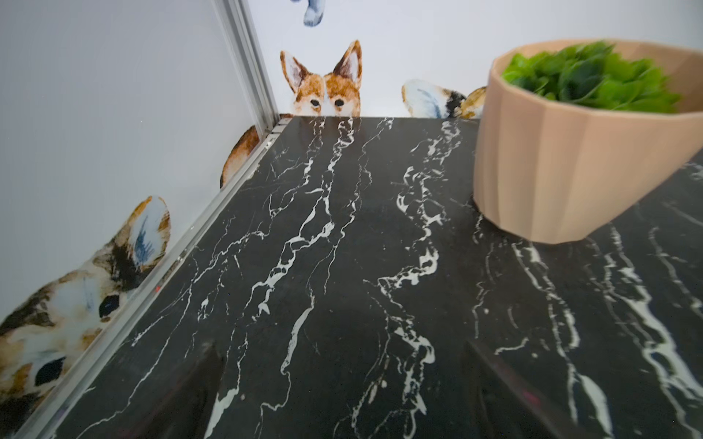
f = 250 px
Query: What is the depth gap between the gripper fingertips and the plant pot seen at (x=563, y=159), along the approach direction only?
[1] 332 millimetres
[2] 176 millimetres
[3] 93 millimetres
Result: 3
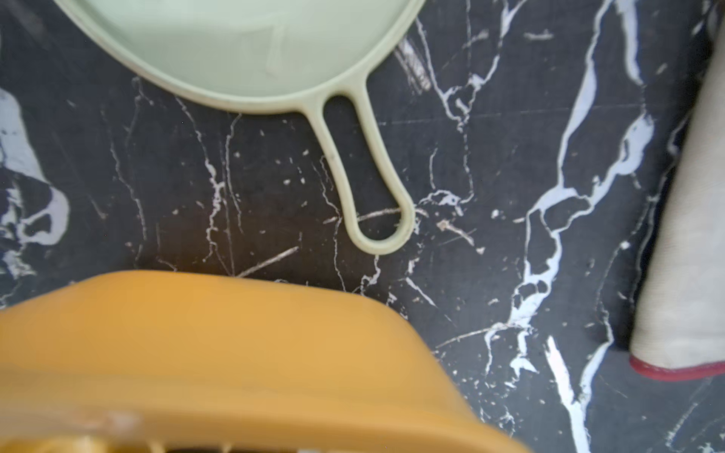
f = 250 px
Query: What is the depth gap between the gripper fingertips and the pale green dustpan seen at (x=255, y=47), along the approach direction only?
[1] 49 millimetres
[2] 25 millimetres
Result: 2
